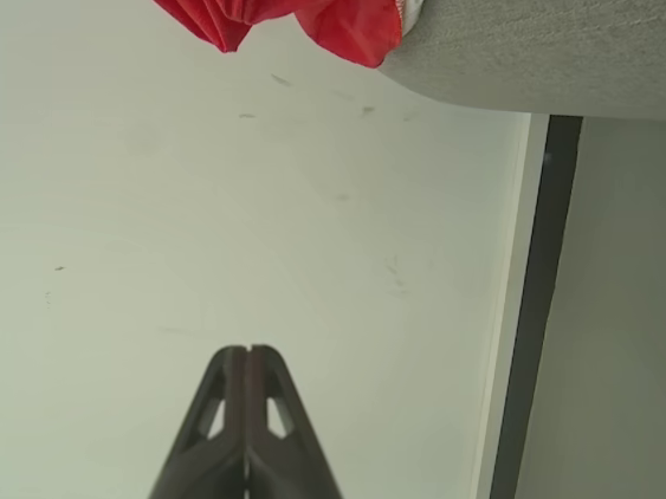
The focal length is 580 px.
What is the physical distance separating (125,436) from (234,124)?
40.1cm

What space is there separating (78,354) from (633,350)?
61.7cm

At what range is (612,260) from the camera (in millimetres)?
663

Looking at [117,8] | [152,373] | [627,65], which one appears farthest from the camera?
[152,373]

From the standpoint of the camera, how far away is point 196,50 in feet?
1.918

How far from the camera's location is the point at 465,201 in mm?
701

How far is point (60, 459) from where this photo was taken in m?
0.663

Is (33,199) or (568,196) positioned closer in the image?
(33,199)

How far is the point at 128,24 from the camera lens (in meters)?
0.565

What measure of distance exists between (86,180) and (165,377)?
246 millimetres

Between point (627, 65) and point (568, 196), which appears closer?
point (627, 65)

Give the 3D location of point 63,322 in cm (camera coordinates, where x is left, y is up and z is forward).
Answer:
(30.9, -8.0, 62.1)

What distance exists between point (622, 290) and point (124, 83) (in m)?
0.560

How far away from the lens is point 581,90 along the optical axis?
0.972 feet

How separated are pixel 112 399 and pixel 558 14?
2.003ft

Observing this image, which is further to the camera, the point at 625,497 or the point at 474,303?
the point at 474,303

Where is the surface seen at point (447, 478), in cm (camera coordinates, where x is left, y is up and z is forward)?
(-16.9, -33.4, 81.5)

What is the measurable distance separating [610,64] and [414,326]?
20.17 inches

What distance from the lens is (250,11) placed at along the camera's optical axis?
11.74 inches

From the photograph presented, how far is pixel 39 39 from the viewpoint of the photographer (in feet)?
1.800

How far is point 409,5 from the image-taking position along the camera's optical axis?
1.022 ft

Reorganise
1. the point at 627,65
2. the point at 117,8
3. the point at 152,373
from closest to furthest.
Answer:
the point at 627,65, the point at 117,8, the point at 152,373

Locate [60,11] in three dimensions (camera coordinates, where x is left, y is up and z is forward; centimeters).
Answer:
(25.5, 22.2, 54.8)
